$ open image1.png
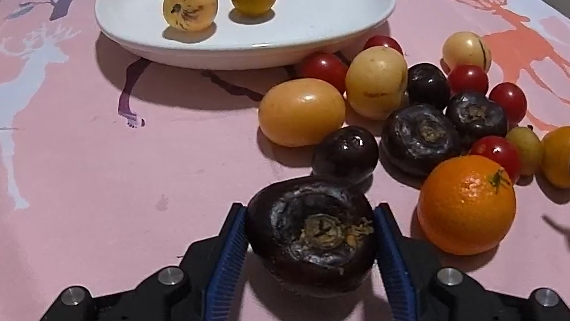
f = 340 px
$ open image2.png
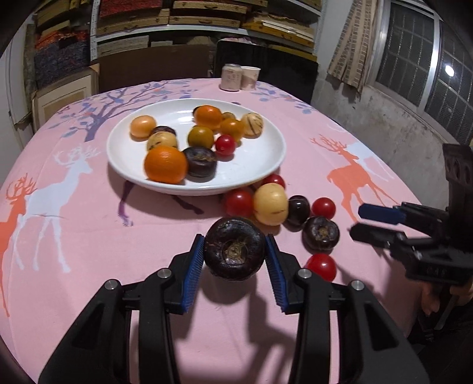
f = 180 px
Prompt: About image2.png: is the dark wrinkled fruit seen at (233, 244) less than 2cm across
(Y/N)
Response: N

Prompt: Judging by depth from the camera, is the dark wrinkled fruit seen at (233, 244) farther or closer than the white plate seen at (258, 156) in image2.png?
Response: closer

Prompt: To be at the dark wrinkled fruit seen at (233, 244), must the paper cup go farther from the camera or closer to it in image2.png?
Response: closer

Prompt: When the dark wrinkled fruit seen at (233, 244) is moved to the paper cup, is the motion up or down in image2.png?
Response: up

